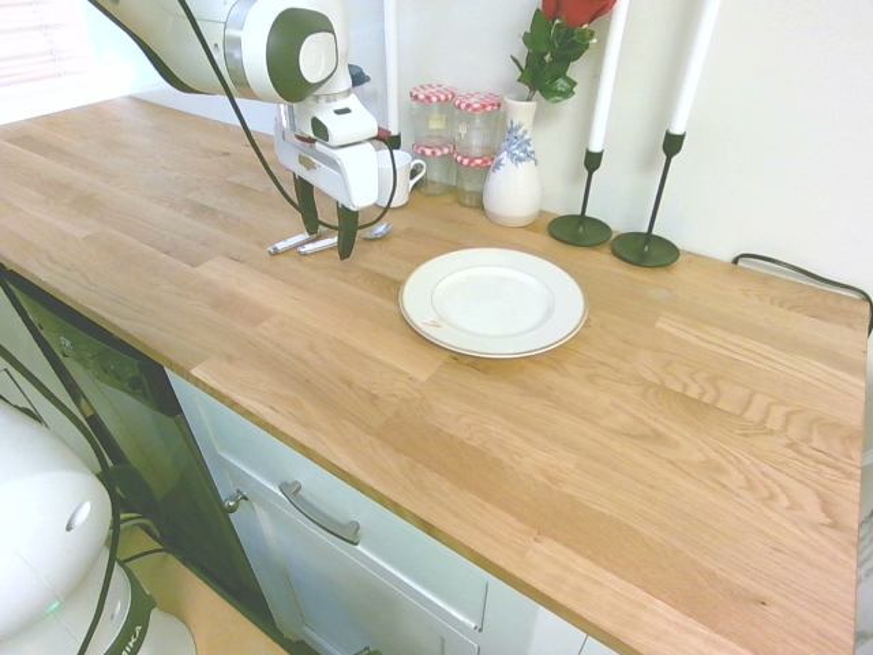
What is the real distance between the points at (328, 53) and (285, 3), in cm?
5.9
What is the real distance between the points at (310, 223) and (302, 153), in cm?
11.5
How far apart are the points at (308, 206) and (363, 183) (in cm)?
16.3
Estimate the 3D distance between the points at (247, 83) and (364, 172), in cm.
15.7
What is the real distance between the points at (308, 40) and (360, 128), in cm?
11.5
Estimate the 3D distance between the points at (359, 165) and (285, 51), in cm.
15.1
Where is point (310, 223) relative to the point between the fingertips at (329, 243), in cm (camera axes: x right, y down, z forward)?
-3.0, -3.1, 0.9
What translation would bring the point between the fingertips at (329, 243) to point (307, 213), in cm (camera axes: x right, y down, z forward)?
-3.1, -4.3, -0.2
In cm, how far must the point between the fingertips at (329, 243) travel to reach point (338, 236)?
5.9
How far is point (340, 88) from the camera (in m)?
0.617
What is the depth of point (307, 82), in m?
0.528
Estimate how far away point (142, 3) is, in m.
0.471
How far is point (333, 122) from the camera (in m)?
0.602
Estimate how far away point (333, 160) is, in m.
0.645
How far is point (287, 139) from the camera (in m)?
0.717
